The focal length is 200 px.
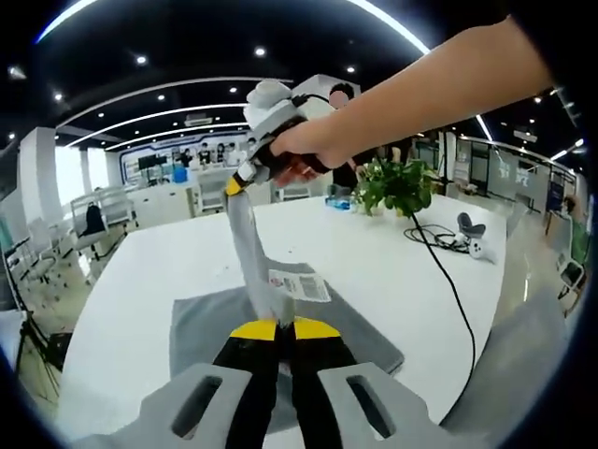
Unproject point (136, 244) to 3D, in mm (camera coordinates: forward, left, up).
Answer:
(684, 698, -73)

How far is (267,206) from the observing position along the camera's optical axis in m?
1.16

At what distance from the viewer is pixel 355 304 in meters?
0.39

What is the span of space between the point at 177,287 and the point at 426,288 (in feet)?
2.12

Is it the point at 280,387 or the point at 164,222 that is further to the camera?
the point at 164,222

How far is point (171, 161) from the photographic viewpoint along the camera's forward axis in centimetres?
480.2

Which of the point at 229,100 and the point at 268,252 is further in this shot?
the point at 229,100

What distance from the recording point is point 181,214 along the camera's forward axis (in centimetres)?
237.3

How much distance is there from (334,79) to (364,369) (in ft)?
13.34

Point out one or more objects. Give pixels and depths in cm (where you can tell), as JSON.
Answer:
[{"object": "black cable", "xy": [449, 281]}, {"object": "potted plant", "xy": [397, 185], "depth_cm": 72.6}, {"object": "white label", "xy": [299, 285]}, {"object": "white table", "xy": [402, 281], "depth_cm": 44.5}, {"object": "grey towel", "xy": [210, 323], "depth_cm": 34.2}, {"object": "narrow strip", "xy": [250, 253]}]

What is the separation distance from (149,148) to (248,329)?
7095 millimetres

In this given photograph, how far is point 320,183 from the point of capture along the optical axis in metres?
3.08

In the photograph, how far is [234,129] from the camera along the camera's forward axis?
228.74 inches

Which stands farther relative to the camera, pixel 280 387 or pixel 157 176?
pixel 157 176

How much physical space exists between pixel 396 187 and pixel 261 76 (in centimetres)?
398.8

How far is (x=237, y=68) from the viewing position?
9.097ft

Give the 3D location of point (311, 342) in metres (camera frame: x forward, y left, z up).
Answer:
(0.081, -0.009, -0.053)

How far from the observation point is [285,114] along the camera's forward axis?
9.05 inches
